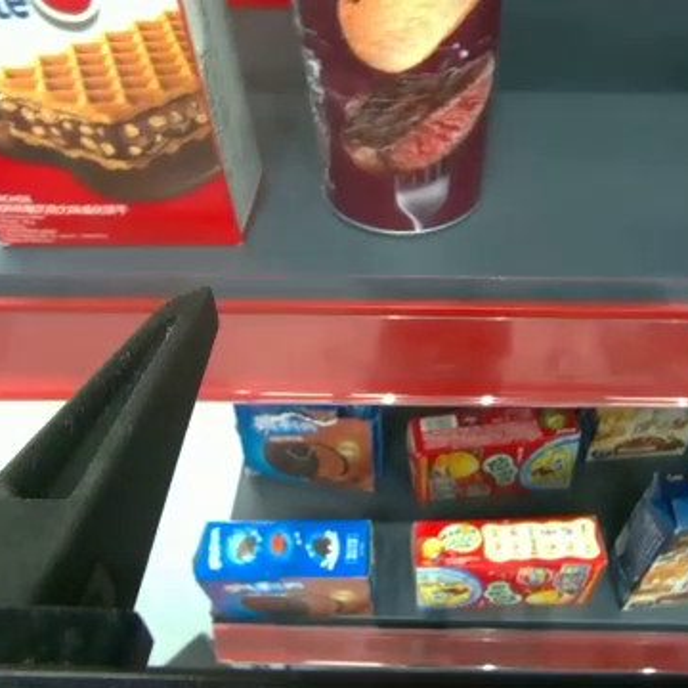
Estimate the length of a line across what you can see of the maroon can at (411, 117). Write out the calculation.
Physical span ≈ 5.8 cm
Edges: (314, 117), (486, 117)
Apparent span = 486 − 314 = 172 px
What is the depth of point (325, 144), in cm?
22.0
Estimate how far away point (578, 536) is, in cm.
47.7
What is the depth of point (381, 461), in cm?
59.0
